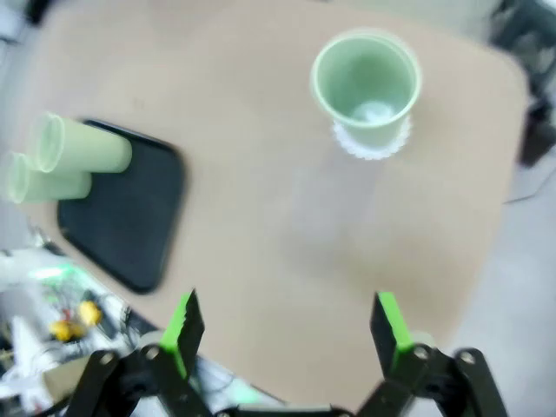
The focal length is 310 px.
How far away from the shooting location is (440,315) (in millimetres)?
357

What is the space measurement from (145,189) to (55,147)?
0.177m

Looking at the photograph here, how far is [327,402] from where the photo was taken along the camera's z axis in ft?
1.316

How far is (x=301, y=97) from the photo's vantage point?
409 mm

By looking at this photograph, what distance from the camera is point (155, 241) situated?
491mm

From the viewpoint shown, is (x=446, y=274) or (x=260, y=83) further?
(x=260, y=83)

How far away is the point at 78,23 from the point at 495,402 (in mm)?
943

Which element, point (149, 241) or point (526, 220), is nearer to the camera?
point (149, 241)

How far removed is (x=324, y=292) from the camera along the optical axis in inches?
16.01

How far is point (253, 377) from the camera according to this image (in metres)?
0.441

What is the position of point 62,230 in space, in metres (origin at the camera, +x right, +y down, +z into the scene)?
(-0.476, 0.025, 0.571)

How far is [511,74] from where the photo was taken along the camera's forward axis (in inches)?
12.44

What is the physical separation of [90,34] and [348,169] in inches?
26.17

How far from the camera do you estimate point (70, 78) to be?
0.569 meters

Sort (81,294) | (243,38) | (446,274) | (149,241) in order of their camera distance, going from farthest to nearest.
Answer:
1. (81,294)
2. (149,241)
3. (243,38)
4. (446,274)

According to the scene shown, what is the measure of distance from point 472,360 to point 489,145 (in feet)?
1.159

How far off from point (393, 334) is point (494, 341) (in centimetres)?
133.0

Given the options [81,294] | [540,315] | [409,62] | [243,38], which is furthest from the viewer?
[540,315]

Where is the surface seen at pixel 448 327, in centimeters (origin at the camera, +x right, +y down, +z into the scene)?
(22.0, 14.1, 35.2)

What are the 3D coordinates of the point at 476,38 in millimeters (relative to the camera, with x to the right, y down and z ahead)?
(864, -794, 1024)

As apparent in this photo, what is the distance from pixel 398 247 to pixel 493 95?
0.246 metres

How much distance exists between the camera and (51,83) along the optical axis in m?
0.599
